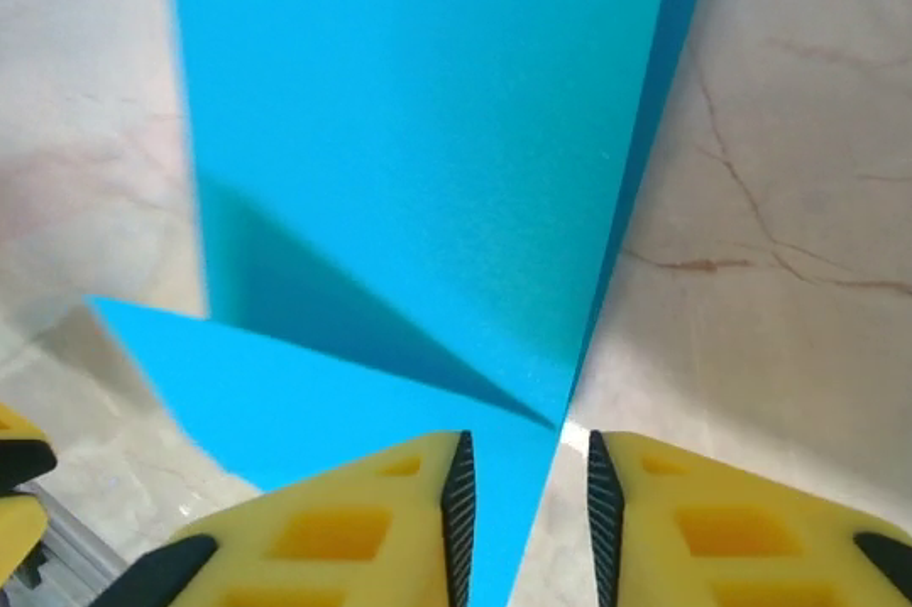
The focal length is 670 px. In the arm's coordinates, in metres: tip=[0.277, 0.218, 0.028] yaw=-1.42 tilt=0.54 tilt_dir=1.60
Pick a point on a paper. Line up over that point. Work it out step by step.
Paper: pixel (427, 61)
Going straight down, the gripper lands at: (594, 385)
Offset right in the image: about -0.030 m
Offset up in the image: about 0.050 m
Image right, in the arm's axes = (cos(yaw), sin(yaw)) = (cos(-1.42), sin(-1.42)) = (0.150, -0.989)
Image up, in the arm's axes = (-sin(yaw), cos(yaw)) = (0.989, 0.150)
Move = offset right * image right + offset up * image up = -0.030 * (0.150, -0.989) + 0.050 * (0.989, 0.150) = (0.045, 0.037) m
Goal = tip + move = (0.277, 0.218) + (0.045, 0.037) = (0.322, 0.255) m
Length of the move = sqrt(0.045^2 + 0.037^2) = 0.058 m
Lined up before moving (within 0.02 m)? 0.058 >= 0.02, so no
